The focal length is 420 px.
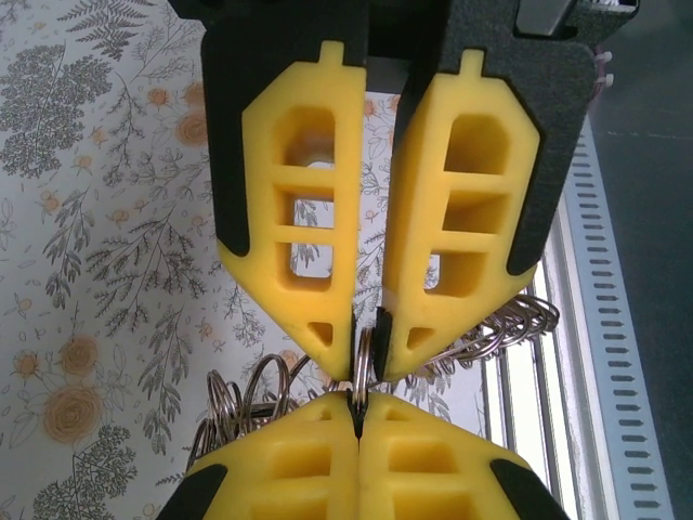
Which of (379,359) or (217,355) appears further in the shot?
(217,355)

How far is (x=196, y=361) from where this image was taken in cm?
32.5

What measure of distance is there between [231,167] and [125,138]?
383mm

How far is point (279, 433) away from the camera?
73 millimetres

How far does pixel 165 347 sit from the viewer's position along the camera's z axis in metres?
0.33

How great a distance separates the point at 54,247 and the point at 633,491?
1.616ft

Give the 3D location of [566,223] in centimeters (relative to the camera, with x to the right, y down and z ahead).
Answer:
(19.5, -3.3, 37.8)

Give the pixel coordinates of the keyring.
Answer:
(365,367)

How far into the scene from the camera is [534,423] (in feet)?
1.05

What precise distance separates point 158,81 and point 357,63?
42.3 centimetres

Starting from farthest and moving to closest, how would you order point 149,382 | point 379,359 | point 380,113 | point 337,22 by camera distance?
1. point 380,113
2. point 149,382
3. point 379,359
4. point 337,22

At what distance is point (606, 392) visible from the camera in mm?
328

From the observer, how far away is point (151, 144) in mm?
390

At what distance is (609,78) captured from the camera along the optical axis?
42.6 centimetres

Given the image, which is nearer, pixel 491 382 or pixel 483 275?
pixel 483 275

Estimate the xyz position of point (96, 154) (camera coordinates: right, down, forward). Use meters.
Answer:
(-0.233, -0.098, 0.384)

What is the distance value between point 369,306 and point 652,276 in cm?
24.9

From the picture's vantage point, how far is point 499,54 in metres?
0.07
